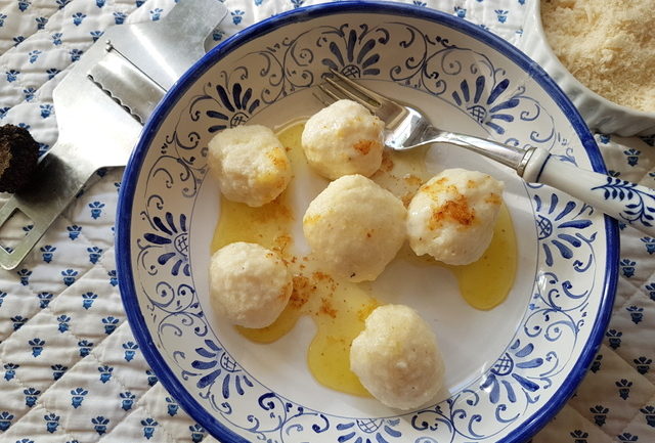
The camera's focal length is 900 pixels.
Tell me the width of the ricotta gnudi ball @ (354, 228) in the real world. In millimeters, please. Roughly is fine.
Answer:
45
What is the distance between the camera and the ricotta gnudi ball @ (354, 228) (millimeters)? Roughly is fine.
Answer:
401
